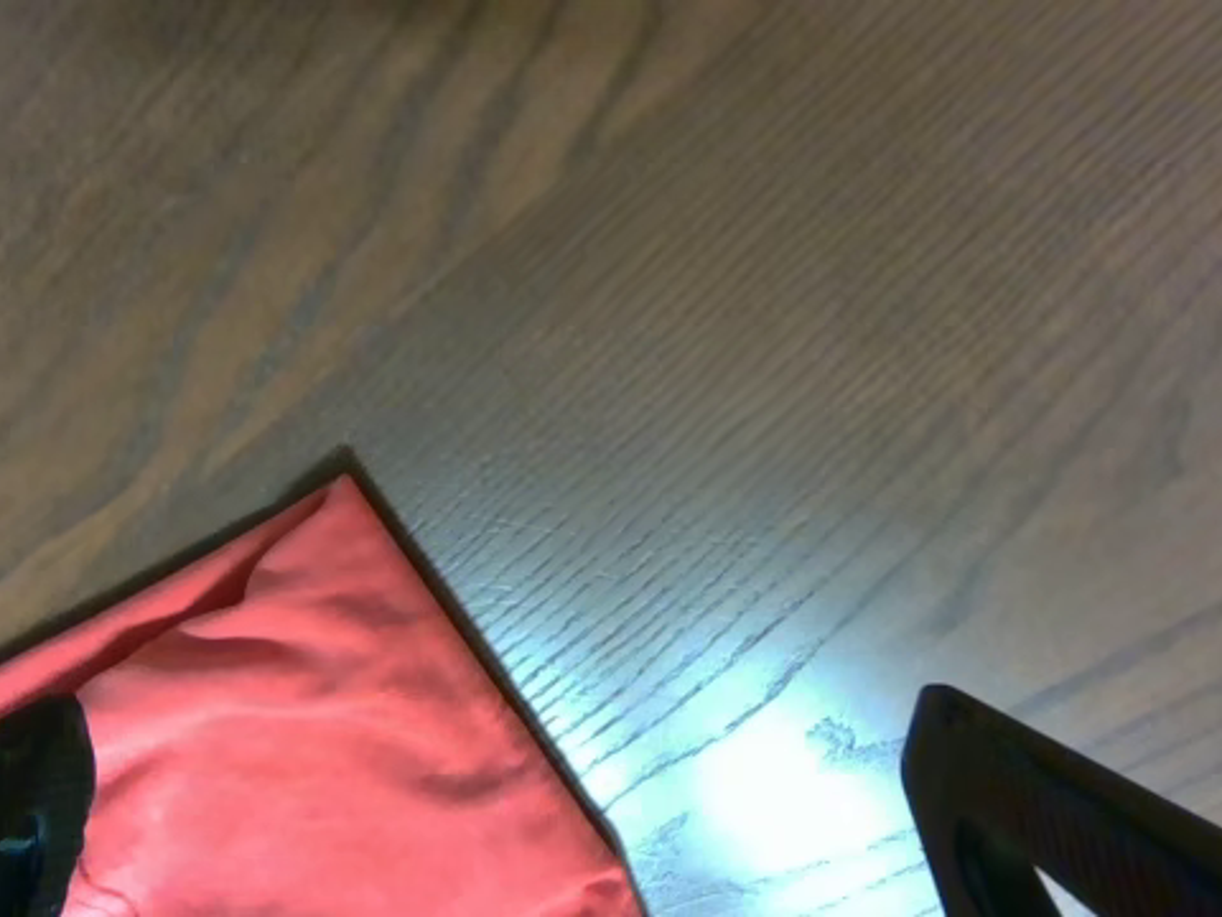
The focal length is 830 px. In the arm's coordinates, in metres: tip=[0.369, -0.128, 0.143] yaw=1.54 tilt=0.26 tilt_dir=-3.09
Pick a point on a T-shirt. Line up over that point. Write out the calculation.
T-shirt: at (332, 780)
Going straight down, the gripper lands at: (505, 483)
Gap right in the image ~ -0.055 m
Gap up in the image ~ -0.098 m
Image right, in the arm's axes = (cos(yaw), sin(yaw)) = (cos(1.54), sin(1.54)) = (0.031, 1.000)
Image up, in the arm's axes = (-sin(yaw), cos(yaw)) = (-1.000, 0.031)
Move = gap right * image right + gap up * image up = -0.055 * (0.031, 1.000) + (-0.098) * (-1.000, 0.031) = (0.096, -0.058) m
Target = tip + move = (0.369, -0.128) + (0.096, -0.058) = (0.465, -0.186) m
Distance to move = sqrt(0.096**2 + (-0.058)**2) = 0.112 m
Lined up before moving (within 0.02 m)? 0.112 >= 0.02, so no
